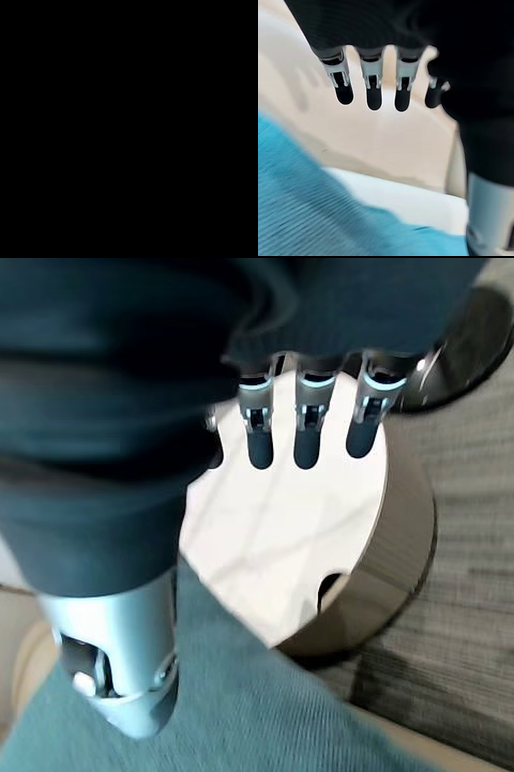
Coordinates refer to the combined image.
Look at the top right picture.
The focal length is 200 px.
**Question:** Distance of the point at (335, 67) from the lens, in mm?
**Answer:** roughly 141mm

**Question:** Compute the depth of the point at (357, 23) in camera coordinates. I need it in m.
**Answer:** roughly 0.075m

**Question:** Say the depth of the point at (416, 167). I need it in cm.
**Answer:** roughly 42.1cm

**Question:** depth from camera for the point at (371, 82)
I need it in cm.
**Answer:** roughly 17.6cm

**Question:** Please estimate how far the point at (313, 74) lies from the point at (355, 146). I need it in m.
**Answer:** roughly 0.122m

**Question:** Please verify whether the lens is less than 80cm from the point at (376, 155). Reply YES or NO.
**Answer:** YES

